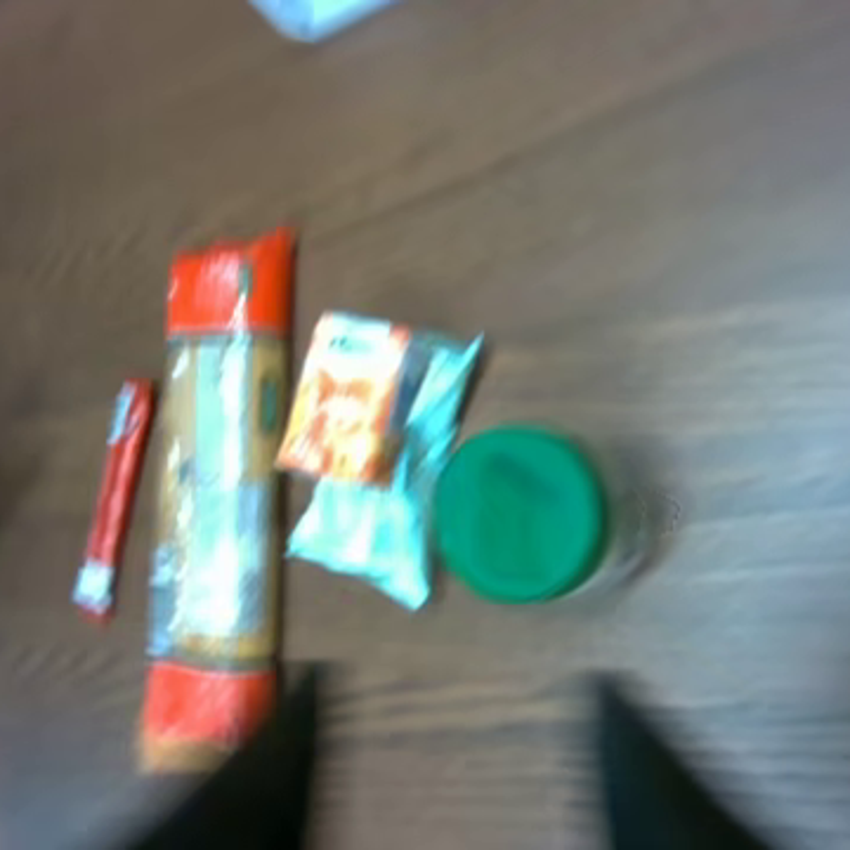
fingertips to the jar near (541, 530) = 0.178 m
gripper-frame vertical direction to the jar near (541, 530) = down
